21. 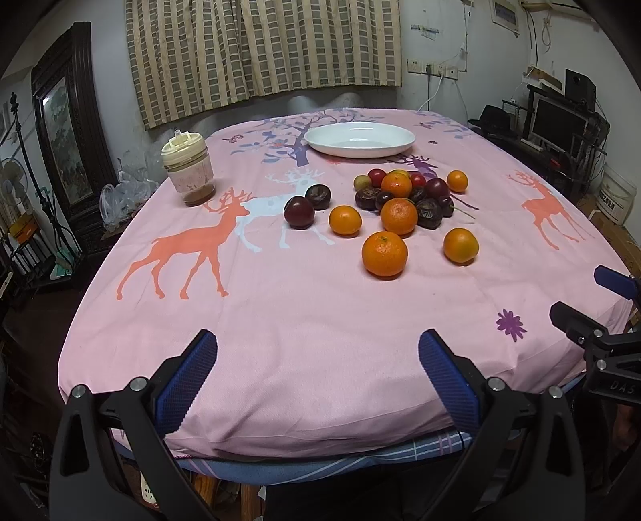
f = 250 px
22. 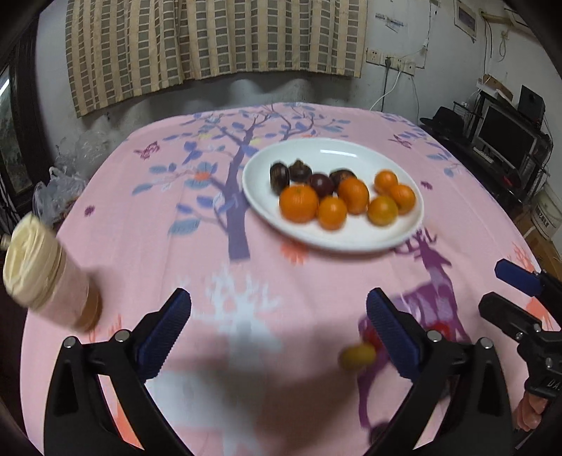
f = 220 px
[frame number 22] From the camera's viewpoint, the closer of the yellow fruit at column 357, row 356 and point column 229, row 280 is the yellow fruit at column 357, row 356.
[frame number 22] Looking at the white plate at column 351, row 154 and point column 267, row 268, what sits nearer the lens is point column 267, row 268.
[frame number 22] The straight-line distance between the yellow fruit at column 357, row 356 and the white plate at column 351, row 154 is 12.8 inches.
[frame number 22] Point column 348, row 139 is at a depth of 17.0 inches.
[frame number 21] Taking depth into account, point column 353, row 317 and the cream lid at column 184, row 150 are 14.0 inches apart.
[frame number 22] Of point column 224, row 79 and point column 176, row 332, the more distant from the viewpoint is point column 224, row 79.
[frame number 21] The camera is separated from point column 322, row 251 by 10.8 inches.
